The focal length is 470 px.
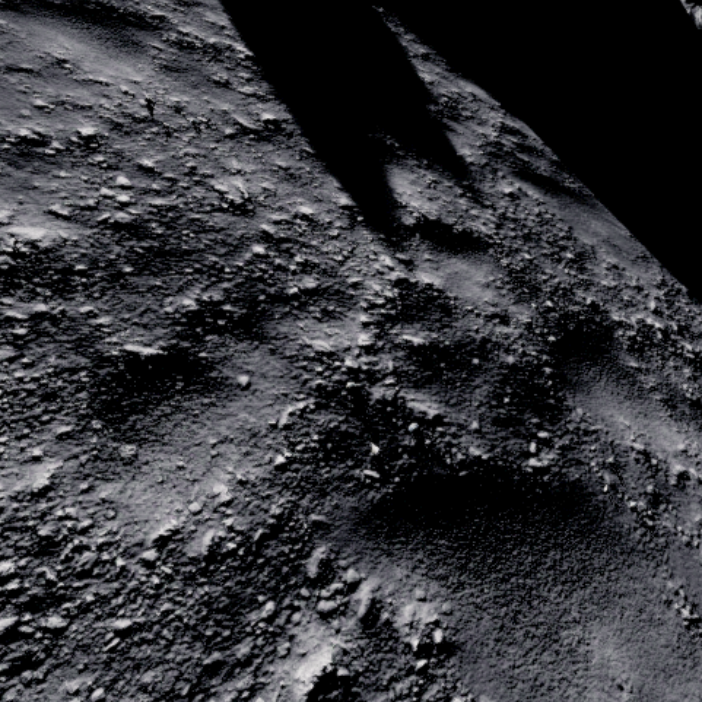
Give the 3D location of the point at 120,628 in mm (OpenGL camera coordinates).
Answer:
(-605, -718, -1274)

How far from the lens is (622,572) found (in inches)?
84.4

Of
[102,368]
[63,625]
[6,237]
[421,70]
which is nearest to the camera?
[63,625]

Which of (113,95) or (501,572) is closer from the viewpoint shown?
(501,572)

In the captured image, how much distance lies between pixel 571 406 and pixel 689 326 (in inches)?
93.7

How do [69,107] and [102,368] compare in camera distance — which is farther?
[69,107]

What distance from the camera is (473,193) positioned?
3.95m

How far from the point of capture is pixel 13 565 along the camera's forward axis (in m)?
1.25

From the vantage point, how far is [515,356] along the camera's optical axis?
9.13 feet

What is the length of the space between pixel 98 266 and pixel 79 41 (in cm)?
205

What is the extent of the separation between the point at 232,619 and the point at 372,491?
655 mm

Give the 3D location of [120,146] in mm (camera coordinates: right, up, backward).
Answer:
(-1246, 1110, -2417)

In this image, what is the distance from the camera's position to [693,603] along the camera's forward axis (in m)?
2.22

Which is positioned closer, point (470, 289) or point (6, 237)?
point (6, 237)

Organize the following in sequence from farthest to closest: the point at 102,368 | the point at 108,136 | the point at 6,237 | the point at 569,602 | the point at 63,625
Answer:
the point at 108,136 > the point at 569,602 > the point at 6,237 > the point at 102,368 > the point at 63,625

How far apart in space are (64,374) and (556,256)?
3.67m

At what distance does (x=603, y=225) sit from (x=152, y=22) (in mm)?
4634

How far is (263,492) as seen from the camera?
5.41 ft

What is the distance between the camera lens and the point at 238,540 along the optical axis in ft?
5.00

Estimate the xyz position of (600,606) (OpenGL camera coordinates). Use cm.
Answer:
(100, -102, -199)

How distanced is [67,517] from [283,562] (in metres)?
0.65

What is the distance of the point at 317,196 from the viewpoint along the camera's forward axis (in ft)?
9.57

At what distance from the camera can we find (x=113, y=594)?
1307 millimetres
